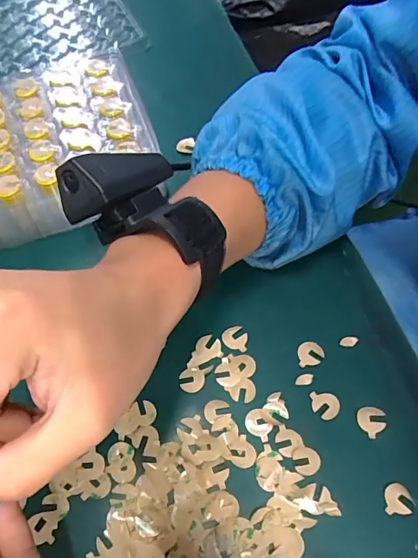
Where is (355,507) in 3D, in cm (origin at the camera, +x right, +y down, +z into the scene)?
(8.9, 14.0, 25.3)

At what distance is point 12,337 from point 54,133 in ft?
0.816

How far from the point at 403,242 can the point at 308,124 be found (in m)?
0.267

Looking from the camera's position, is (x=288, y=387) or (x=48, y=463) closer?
(x=48, y=463)

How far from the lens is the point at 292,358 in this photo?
0.301 m

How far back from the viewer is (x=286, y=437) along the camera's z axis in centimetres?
27.2

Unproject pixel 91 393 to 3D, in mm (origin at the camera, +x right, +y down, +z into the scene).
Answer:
(-47, 46, 163)

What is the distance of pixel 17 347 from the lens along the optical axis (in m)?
0.139

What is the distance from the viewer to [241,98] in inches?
12.25

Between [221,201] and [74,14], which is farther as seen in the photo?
[74,14]

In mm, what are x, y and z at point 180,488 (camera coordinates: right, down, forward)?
(-18, 131, 252)

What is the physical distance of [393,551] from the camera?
0.790 feet

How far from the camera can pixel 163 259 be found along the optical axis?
0.219m

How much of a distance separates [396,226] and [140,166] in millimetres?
359

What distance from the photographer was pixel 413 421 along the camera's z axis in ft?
0.906

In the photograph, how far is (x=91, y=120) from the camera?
0.349 m

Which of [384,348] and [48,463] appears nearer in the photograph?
[48,463]

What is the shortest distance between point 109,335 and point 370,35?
0.263 m

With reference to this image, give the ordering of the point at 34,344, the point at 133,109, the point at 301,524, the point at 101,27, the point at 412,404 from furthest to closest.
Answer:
the point at 101,27 > the point at 133,109 > the point at 412,404 > the point at 301,524 > the point at 34,344

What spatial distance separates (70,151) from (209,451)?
0.796 ft

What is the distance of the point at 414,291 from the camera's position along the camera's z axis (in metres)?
0.464

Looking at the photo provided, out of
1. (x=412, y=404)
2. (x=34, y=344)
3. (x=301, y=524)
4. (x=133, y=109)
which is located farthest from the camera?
(x=133, y=109)
